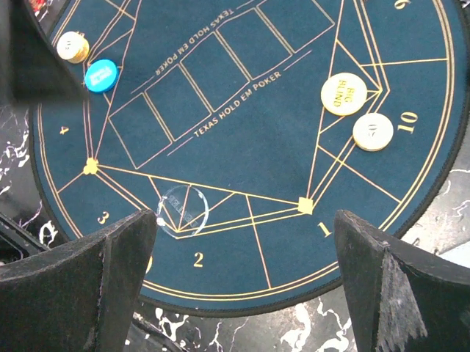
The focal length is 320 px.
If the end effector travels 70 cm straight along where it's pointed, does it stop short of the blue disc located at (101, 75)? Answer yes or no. no
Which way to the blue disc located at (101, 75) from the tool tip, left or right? left
